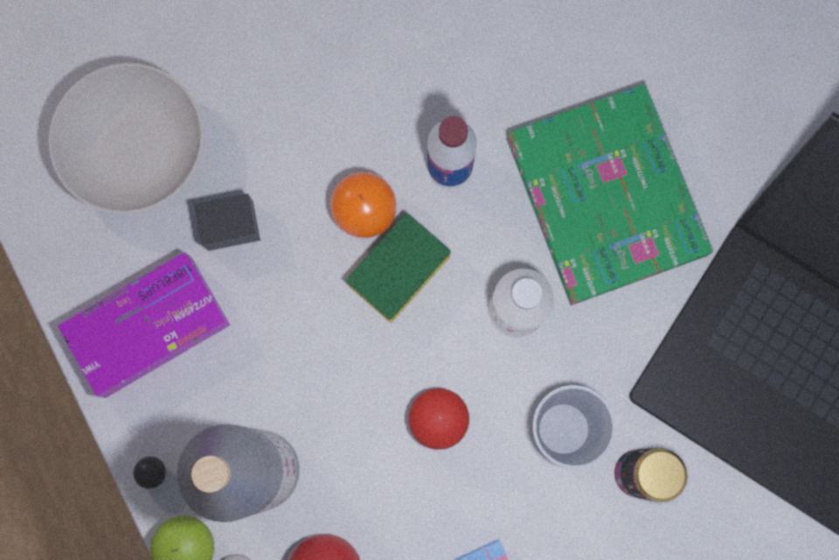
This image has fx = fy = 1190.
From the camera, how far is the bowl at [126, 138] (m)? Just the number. 1.36
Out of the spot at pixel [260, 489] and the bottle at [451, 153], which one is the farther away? bottle at [451, 153]
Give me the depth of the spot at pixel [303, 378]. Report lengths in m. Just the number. 1.32
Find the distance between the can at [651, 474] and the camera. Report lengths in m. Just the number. 1.17
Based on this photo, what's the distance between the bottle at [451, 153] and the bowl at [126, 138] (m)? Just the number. 0.39
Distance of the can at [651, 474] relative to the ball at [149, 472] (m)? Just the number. 0.53
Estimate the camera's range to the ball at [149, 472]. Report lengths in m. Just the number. 1.27
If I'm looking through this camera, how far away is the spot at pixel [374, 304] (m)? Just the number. 1.30
